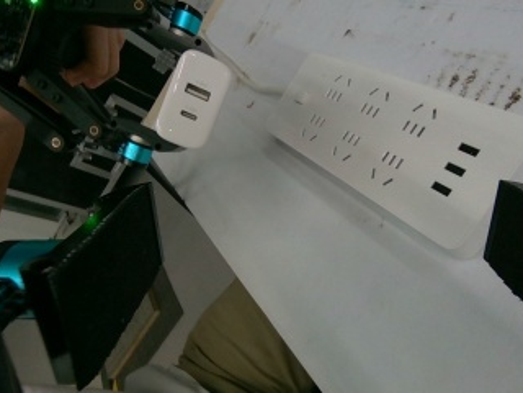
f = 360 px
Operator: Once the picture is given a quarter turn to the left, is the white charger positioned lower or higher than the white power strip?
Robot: lower
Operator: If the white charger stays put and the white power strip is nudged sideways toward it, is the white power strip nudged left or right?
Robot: left
